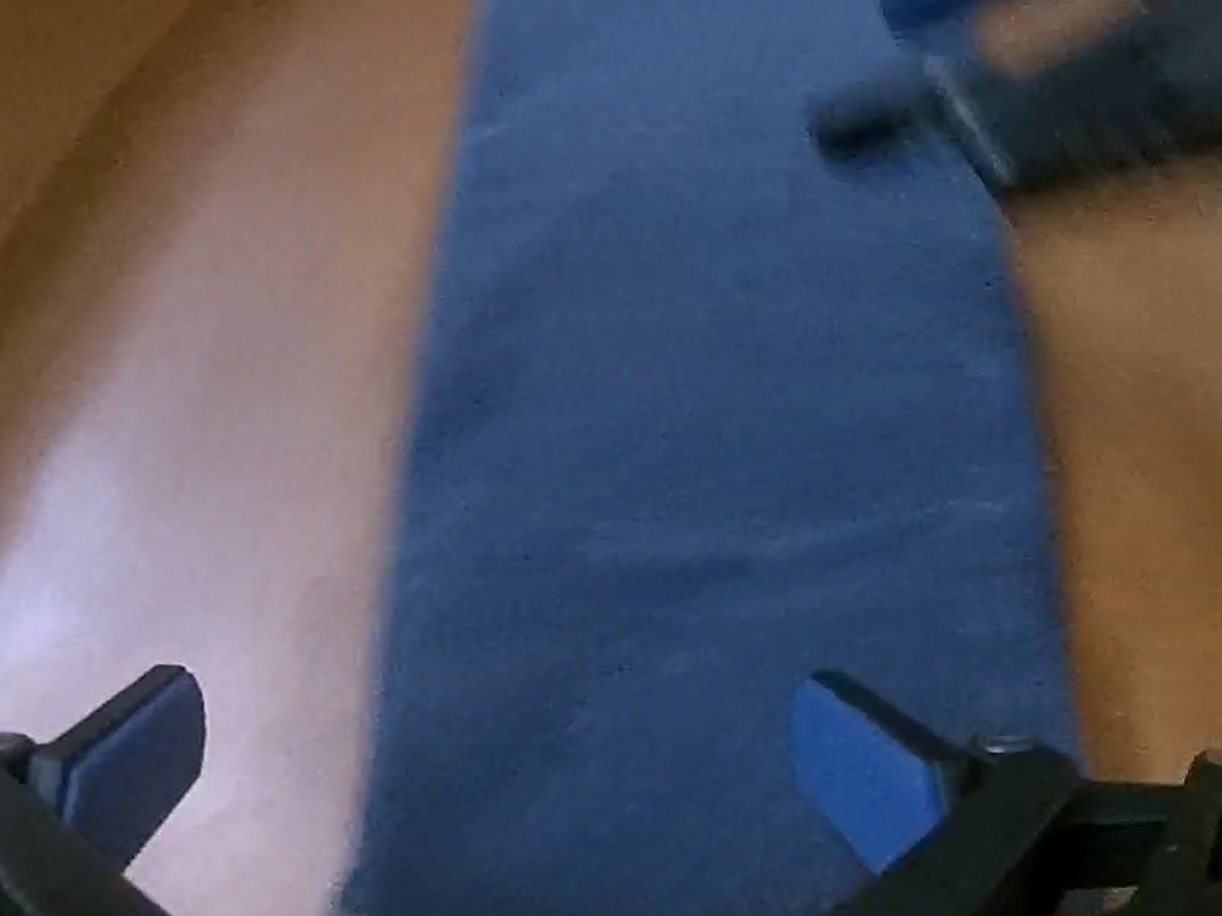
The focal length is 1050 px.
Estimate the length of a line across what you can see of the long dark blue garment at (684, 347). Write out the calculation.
True size ≈ 16.0 cm
Edges: (433, 312), (1030, 397)
Apparent size = √((1030 − 433)² + (397 − 312)²) = 603 px
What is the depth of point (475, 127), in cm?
34.2
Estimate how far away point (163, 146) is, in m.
0.377
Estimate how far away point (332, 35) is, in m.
0.416
